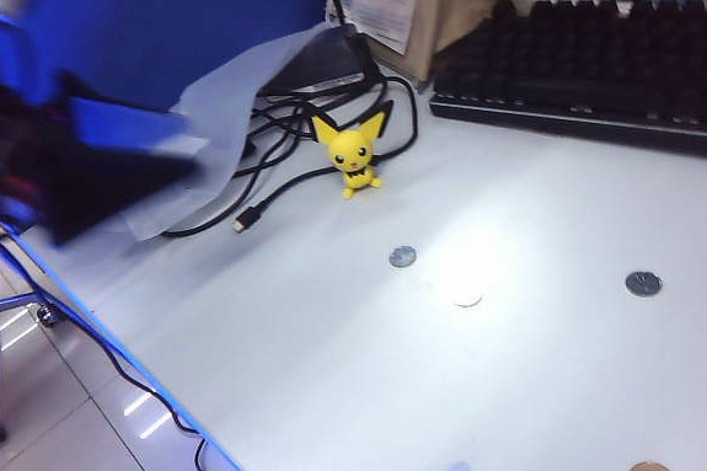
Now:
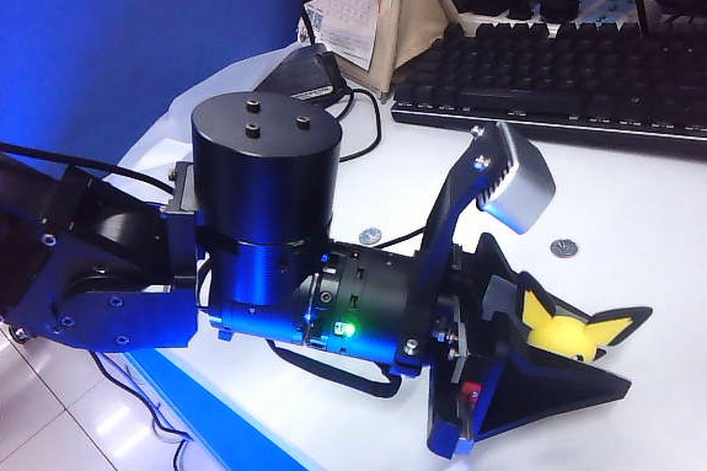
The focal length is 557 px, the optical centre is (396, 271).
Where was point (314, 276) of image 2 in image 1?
moved
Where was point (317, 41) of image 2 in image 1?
[347, 21]
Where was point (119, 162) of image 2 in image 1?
hidden
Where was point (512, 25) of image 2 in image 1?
[574, 2]
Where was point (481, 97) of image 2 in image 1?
[537, 89]
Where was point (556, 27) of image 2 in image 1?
[628, 5]
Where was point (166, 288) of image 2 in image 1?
moved
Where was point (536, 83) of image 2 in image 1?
[605, 72]
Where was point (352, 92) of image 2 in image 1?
[385, 81]
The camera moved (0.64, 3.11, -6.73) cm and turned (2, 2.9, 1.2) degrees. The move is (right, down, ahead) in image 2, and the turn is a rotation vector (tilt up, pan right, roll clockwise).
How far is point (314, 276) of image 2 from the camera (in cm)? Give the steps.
Match in image 1: it moved, so can't triangulate
Estimated depth ≈ 25.4 cm
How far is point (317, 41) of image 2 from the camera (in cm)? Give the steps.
Match in image 1: (347, 21)
Lens distortion: small
Corrected for the turn = (347, 21) rotated by (-2, -2.9, -1.2) degrees = (314, 44)
Shift in x = 314 − 317 = -3 px, too small to triangulate
Estimated depth ≈ 63.9 cm
